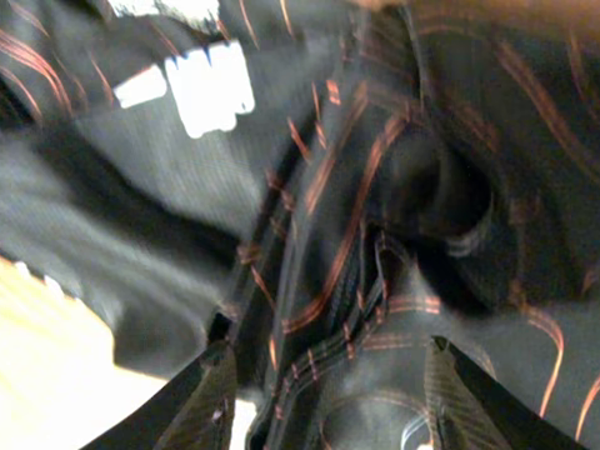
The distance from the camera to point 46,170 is 163 millimeters.
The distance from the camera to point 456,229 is 129 millimeters.
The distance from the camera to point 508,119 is 119 millimeters.
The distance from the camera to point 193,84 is 135 millimeters.
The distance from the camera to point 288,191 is 132 millimeters.
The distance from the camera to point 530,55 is 115 millimeters.
